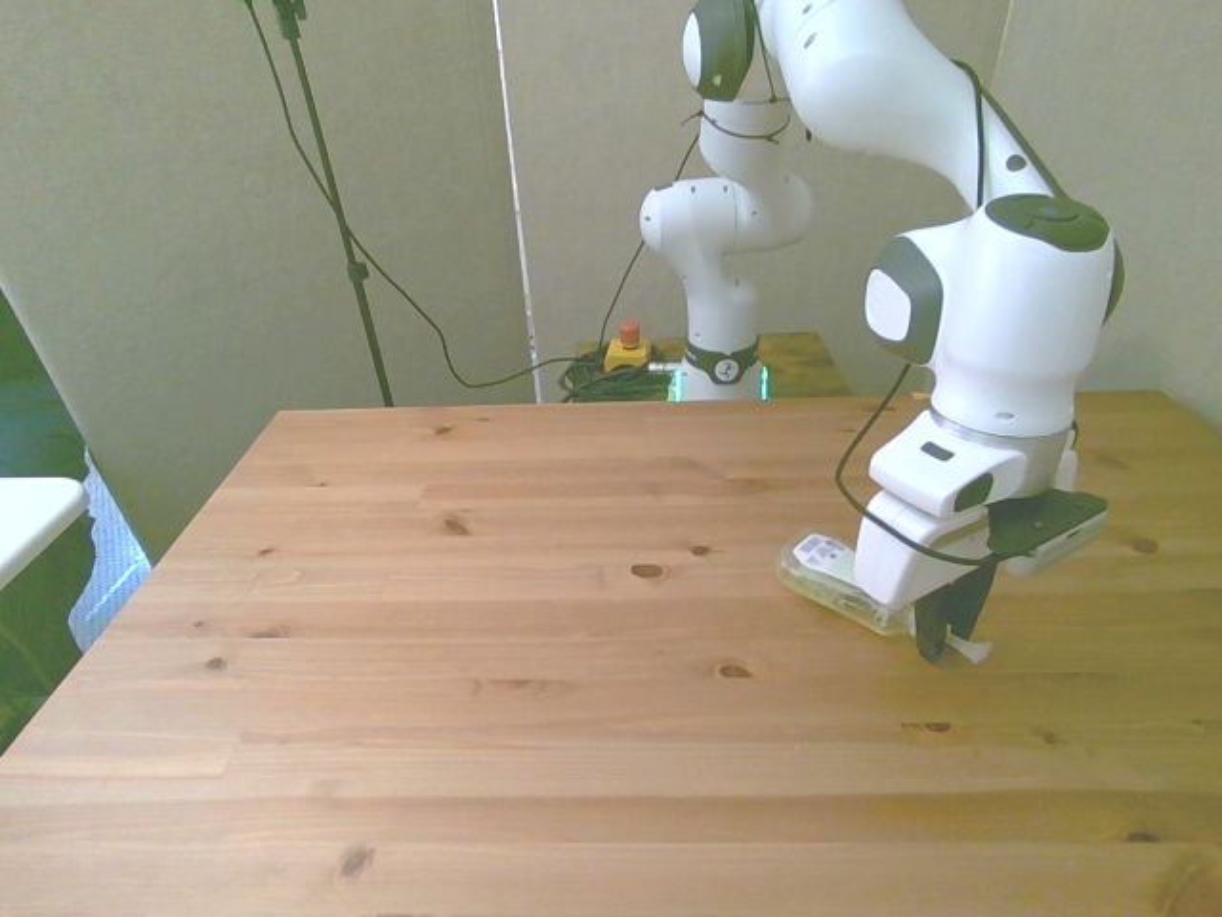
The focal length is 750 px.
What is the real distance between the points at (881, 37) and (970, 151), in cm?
11.5
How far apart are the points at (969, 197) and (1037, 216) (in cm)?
21.0
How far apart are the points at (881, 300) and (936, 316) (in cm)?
5.5
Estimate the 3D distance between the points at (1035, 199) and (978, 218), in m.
0.035
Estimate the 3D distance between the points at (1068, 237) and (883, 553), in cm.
21.6
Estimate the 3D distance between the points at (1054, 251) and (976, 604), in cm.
28.7
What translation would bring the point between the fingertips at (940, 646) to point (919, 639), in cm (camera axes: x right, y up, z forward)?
-2.1, 0.9, -1.0
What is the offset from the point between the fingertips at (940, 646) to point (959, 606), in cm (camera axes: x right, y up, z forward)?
0.9, 3.6, -1.5
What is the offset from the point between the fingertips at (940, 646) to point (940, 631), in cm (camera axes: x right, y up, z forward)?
-1.5, 2.1, -3.5
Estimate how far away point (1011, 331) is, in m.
0.439
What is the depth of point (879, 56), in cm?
58.9
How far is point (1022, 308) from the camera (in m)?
0.431
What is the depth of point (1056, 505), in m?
0.565
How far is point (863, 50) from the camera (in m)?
0.591
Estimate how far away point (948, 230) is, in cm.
49.4
